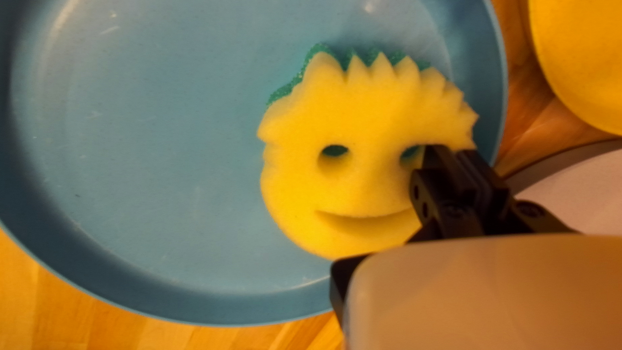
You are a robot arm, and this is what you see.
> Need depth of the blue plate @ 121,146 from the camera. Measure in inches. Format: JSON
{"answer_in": 6.8}
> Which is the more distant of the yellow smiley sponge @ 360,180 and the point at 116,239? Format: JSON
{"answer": "point at 116,239"}
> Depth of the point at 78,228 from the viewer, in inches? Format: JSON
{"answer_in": 7.6}
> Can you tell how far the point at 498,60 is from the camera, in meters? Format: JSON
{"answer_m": 0.153}
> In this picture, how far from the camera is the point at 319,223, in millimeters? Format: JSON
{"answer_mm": 160}
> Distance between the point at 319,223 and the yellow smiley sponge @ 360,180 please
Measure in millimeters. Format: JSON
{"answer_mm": 28}
